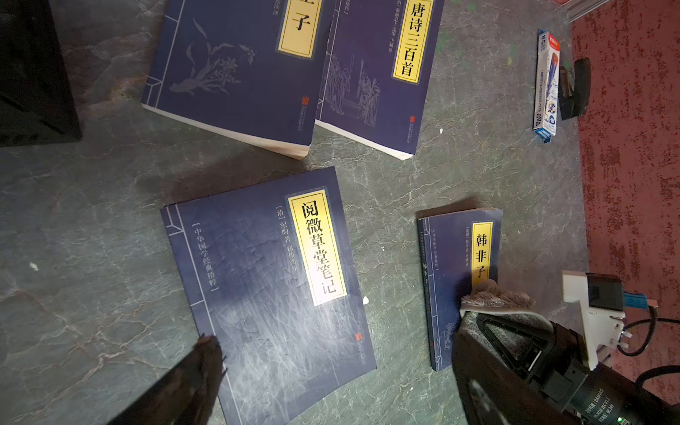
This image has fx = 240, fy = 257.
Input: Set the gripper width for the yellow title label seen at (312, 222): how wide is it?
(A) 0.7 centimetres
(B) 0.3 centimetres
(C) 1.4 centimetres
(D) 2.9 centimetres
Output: (D) 2.9 centimetres
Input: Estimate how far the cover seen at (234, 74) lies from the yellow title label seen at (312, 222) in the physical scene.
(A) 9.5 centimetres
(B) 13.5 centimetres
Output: (B) 13.5 centimetres
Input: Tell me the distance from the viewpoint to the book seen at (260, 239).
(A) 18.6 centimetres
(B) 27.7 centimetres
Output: (A) 18.6 centimetres
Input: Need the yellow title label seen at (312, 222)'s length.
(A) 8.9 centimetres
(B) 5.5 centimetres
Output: (A) 8.9 centimetres
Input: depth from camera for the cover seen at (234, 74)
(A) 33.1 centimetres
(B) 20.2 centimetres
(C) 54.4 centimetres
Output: (B) 20.2 centimetres
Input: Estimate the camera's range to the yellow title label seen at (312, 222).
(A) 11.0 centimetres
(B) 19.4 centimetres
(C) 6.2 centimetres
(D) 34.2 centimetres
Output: (B) 19.4 centimetres
